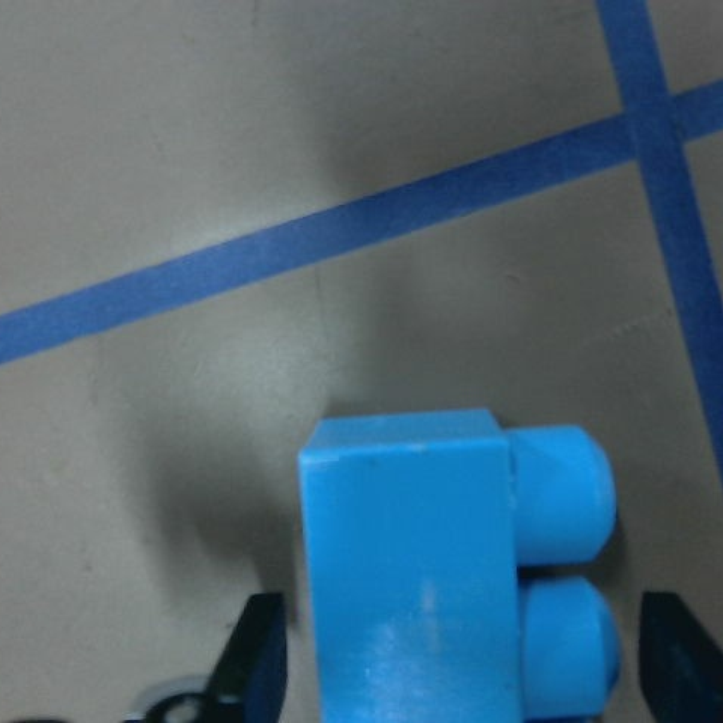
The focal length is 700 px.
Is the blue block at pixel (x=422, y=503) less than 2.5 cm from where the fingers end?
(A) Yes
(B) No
(B)
